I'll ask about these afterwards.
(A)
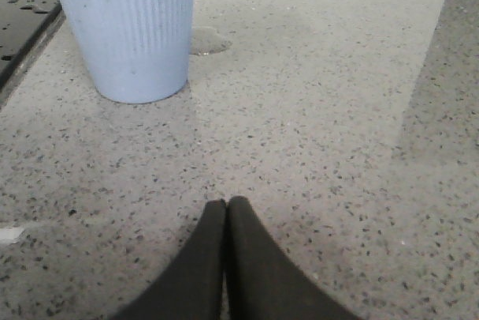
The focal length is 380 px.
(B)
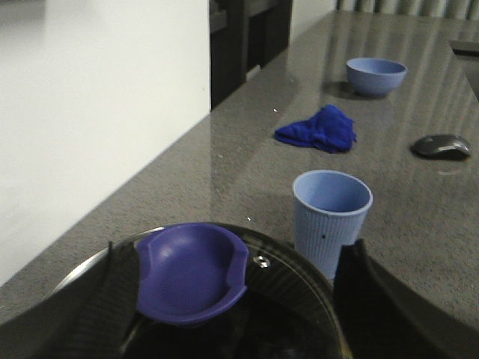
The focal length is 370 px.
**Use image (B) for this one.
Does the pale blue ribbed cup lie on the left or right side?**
right

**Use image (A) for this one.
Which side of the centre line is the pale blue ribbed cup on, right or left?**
left

